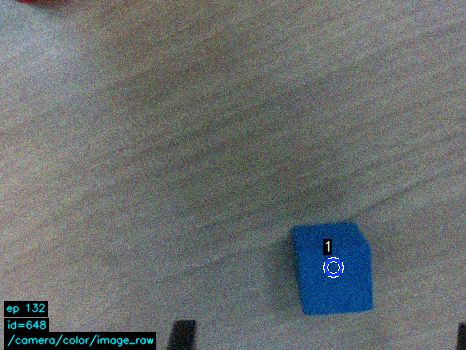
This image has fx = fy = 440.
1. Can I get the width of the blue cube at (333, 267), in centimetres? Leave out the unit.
2.6
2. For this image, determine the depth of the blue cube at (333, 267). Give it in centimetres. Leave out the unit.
15.8
